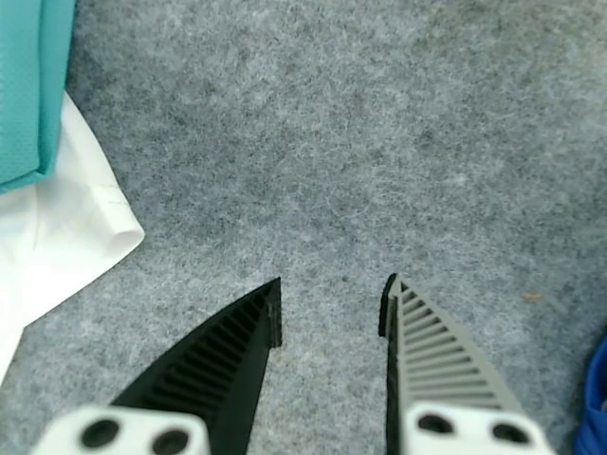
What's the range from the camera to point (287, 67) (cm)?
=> 12.7 centimetres
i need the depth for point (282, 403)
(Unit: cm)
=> 14.3 centimetres
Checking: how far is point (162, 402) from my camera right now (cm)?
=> 8.1 centimetres
